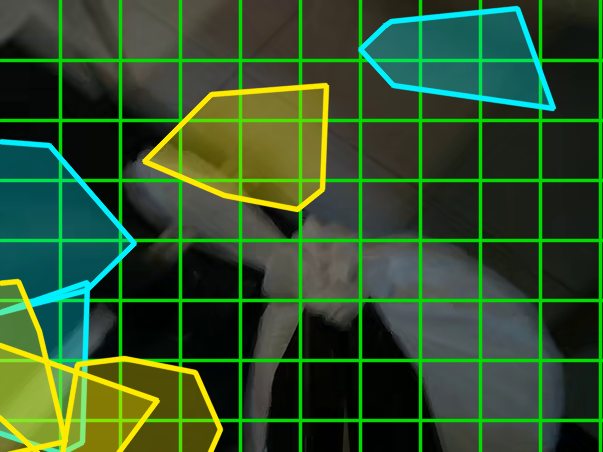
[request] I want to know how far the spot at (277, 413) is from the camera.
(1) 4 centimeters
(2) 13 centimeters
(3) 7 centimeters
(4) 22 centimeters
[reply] (3) 7 centimeters
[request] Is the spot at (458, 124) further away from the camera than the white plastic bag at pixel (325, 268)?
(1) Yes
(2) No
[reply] (1) Yes
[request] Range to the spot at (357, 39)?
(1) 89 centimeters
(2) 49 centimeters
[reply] (1) 89 centimeters
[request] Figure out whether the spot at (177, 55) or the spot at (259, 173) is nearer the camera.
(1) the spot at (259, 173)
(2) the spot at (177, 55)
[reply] (1) the spot at (259, 173)
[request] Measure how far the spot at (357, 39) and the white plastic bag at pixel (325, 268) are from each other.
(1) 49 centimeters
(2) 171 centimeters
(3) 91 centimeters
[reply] (3) 91 centimeters
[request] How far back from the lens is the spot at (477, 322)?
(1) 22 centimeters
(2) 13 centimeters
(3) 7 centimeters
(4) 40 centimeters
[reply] (2) 13 centimeters
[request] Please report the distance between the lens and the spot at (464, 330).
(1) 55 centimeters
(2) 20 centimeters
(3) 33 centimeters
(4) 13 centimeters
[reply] (4) 13 centimeters
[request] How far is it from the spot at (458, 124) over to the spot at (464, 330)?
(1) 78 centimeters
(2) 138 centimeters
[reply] (1) 78 centimeters
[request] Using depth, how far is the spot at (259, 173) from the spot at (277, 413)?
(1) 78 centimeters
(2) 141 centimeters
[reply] (1) 78 centimeters
